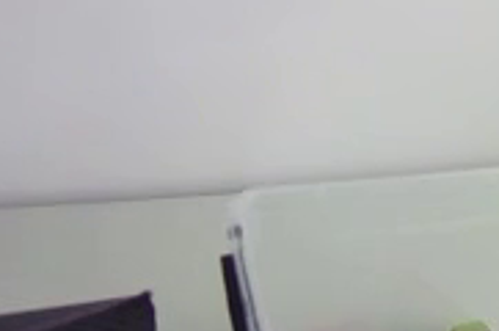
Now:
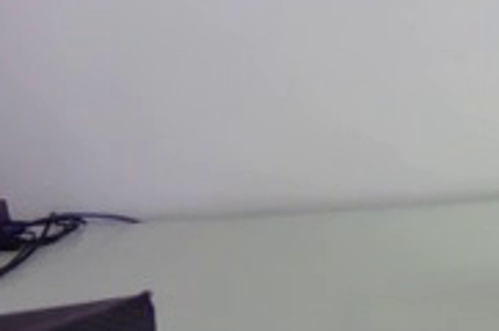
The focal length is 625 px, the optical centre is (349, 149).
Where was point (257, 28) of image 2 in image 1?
out of view
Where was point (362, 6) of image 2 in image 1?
out of view
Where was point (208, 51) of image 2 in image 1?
out of view
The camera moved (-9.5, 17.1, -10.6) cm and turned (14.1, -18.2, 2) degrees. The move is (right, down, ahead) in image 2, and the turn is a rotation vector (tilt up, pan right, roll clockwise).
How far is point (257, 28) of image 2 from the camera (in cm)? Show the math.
Same point in image 1: out of view, so can't triangulate
Depth by eye ~ 78.3 cm
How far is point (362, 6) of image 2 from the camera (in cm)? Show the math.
Same point in image 1: out of view, so can't triangulate
Depth by eye ~ 77.5 cm
